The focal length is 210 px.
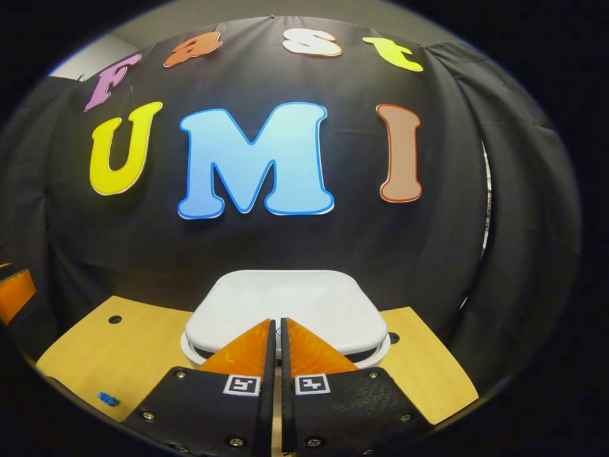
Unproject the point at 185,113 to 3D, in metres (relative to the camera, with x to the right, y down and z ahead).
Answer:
(-0.282, -0.333, 0.363)

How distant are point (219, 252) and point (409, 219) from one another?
0.513 m

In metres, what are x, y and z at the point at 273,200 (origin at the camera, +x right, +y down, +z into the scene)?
(-0.065, -0.066, 0.416)

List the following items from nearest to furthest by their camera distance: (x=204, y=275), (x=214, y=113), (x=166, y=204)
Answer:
(x=214, y=113)
(x=166, y=204)
(x=204, y=275)

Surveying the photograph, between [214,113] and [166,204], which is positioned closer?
[214,113]

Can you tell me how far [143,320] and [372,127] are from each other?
2.980 ft

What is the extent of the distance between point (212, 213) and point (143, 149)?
0.290m

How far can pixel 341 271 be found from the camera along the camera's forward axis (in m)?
0.519

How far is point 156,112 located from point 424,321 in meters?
1.144

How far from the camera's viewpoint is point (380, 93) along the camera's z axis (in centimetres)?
40.4

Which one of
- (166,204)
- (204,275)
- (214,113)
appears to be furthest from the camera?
(204,275)

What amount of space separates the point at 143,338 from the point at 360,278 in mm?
656

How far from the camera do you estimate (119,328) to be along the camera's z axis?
34.5cm

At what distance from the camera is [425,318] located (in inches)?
22.66

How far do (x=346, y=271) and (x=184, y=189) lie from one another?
0.470 meters

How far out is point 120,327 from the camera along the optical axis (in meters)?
0.348

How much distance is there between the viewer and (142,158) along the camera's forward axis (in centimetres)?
36.3

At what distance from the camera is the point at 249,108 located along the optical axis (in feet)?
1.246

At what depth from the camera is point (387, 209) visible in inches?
19.32

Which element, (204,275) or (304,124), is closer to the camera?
(304,124)

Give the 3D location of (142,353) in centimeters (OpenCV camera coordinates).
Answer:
(-40.2, 37.0, 29.1)

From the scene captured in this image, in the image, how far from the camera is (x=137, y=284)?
0.464m
